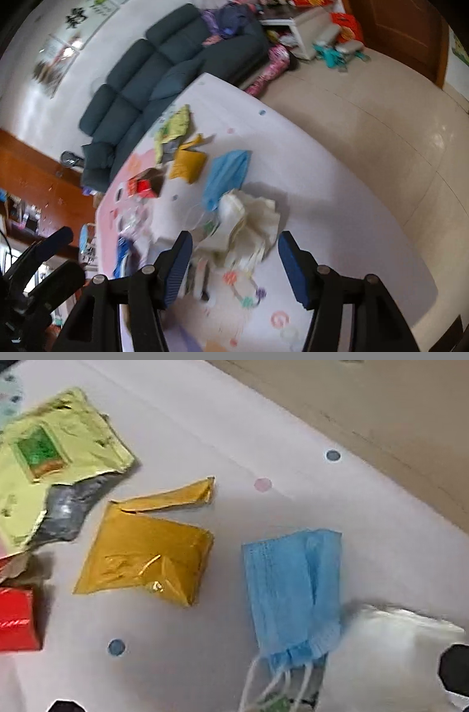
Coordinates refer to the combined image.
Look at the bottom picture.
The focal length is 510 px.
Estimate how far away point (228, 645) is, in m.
0.30
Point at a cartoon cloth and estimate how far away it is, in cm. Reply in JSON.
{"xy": [187, 675], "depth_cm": 28.9}
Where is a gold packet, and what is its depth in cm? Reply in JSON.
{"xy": [150, 555], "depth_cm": 30.5}
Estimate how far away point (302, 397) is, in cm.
137.1
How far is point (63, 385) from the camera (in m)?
0.42
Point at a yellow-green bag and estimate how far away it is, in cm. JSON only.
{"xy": [47, 456], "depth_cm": 33.4}
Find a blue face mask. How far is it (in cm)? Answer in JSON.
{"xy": [295, 584], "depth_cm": 29.3}
